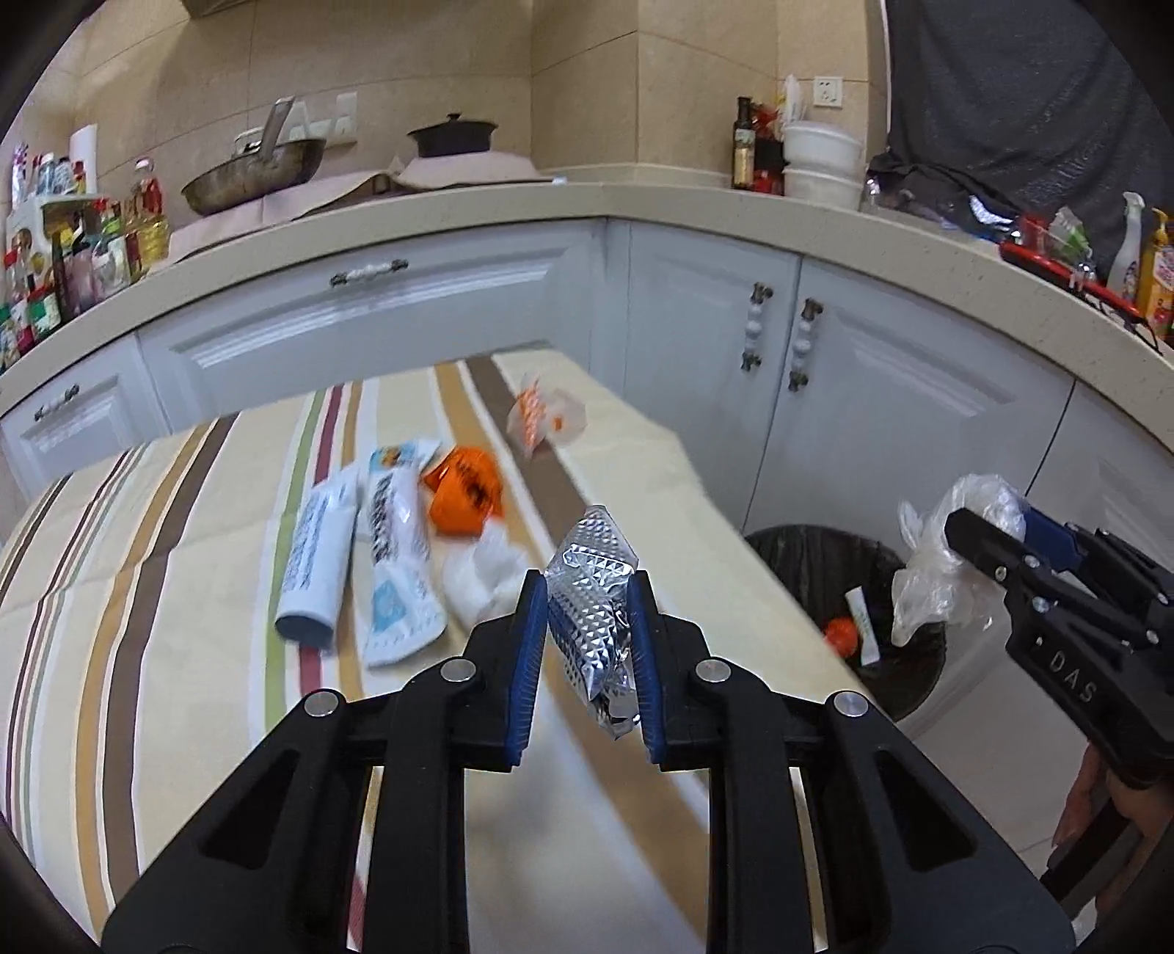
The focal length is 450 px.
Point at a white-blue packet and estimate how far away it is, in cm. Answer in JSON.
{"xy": [397, 558], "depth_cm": 18.7}
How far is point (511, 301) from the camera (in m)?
0.713
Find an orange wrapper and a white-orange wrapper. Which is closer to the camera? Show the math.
Orange wrapper: at (467, 492), depth ≈ 22.8 cm
White-orange wrapper: at (544, 415), depth ≈ 29.3 cm
Depths: 22.8 < 29.3
Answer: orange wrapper
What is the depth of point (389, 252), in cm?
55.7
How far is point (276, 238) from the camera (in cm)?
44.2
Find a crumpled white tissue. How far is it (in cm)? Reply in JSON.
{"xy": [481, 573], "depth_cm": 17.0}
